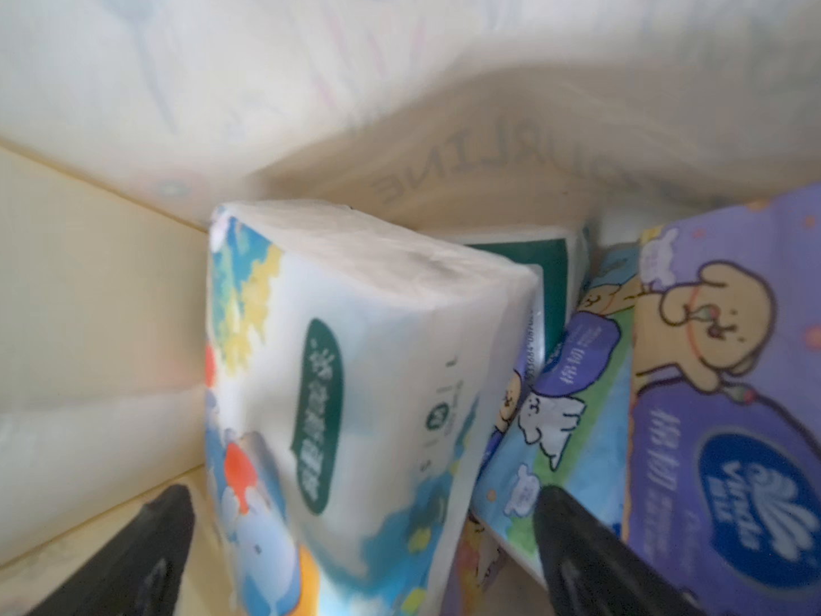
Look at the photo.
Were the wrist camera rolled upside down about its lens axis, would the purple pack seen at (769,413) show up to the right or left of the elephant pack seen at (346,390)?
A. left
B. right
A
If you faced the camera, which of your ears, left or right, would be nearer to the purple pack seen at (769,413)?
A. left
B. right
A
